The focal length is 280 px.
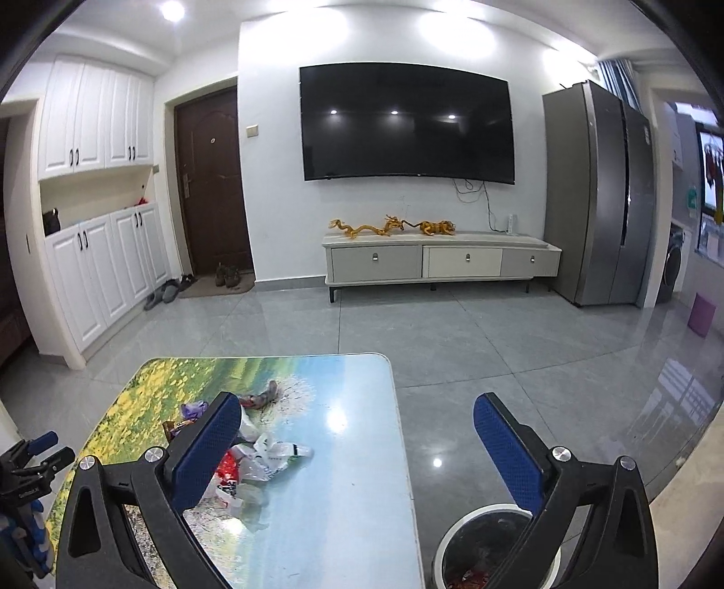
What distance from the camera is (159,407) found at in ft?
1.356

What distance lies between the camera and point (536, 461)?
0.207 ft

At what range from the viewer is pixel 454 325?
1.571 meters

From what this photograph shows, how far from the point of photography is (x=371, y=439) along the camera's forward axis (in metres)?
0.366

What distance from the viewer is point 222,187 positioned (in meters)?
2.314

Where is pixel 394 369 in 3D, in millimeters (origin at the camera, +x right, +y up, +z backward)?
(168, -242, -1247)

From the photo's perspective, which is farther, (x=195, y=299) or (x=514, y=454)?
(x=195, y=299)

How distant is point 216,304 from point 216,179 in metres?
1.326

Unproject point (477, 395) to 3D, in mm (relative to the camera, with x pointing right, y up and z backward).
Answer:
(495, -330, -1050)

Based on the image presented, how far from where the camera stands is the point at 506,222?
1.950m

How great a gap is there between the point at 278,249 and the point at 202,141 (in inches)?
62.45

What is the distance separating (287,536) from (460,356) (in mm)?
1213

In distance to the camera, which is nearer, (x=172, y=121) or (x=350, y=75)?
(x=350, y=75)

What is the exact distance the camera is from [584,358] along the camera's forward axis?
1.159 m

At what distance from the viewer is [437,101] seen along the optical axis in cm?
147.7

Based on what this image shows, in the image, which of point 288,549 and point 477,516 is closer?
point 288,549

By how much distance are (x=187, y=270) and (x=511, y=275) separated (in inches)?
121.00

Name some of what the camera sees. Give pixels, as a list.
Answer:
- bin (471, 548)
